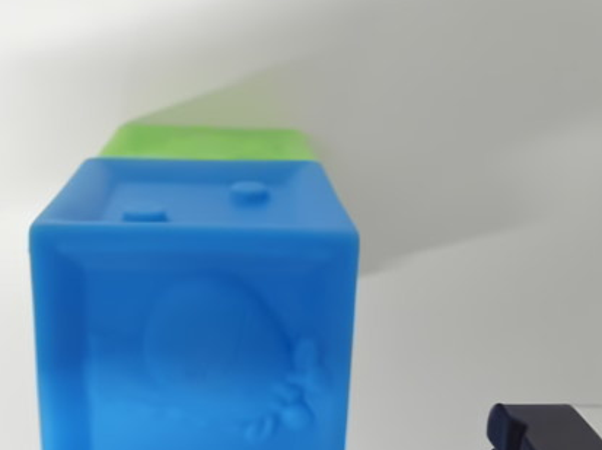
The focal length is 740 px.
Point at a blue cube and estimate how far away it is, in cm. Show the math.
Location: (194, 281)
Endpoints: (36, 327), (349, 334)
Apparent span = √((349 - 36)² + (334 - 327)²) = 313 px
Actual span ≈ 5.2 cm
Depth = focal length × actual span / apparent span = 740 × 5.2 / 313 = 12.3 cm
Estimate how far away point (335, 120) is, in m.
0.21
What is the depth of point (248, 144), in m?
0.20
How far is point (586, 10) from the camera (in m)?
0.20
